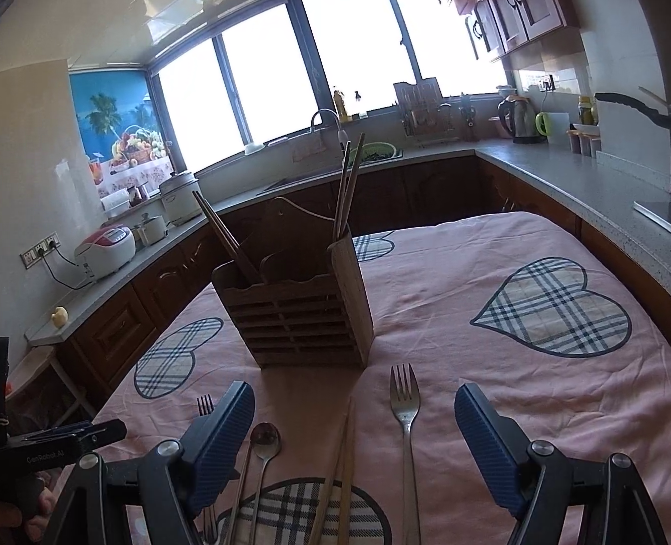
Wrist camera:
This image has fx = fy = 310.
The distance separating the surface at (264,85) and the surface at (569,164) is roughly 179.3 centimeters.
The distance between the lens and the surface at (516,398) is 19.8 centimeters.
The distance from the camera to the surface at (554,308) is 26.5 centimeters.
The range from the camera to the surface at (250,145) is 179.1 centimeters.
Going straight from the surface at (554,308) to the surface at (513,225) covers 25.2 centimeters.
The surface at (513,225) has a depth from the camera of 47.1 centimeters.
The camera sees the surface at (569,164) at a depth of 61.2 centimeters.
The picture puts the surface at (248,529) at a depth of 16.1 centimeters.
